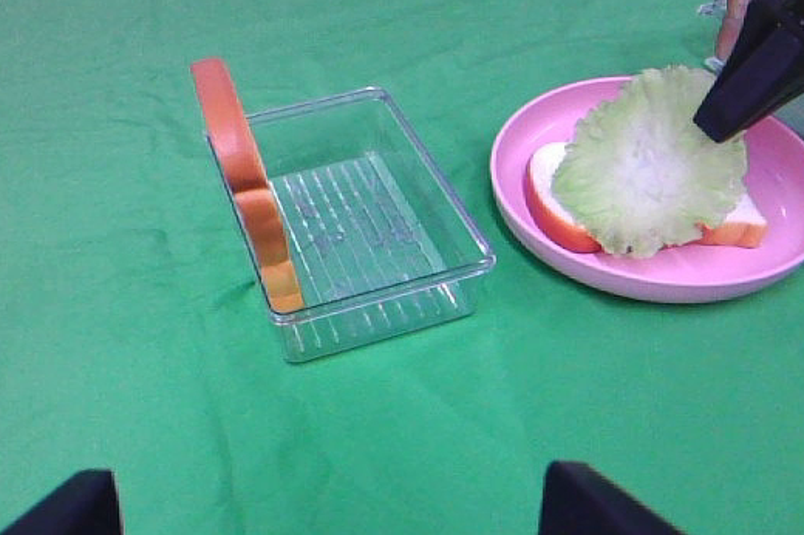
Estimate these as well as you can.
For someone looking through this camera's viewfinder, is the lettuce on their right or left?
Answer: right
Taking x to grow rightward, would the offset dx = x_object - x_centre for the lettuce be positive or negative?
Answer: positive
